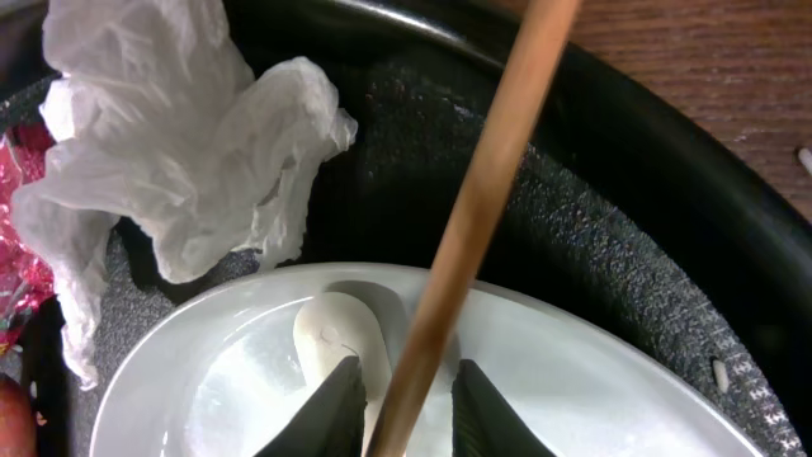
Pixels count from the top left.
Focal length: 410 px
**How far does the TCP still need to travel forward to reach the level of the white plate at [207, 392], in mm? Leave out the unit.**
19

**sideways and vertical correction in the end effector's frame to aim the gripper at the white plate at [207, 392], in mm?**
58 left, 25 down

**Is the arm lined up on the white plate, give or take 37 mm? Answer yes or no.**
no

